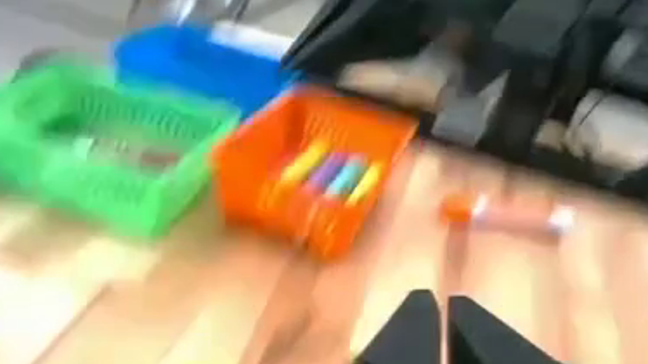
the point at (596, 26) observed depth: 31.2 in
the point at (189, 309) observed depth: 13.1 in
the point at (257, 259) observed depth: 15.0 in
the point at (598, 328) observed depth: 14.8 in
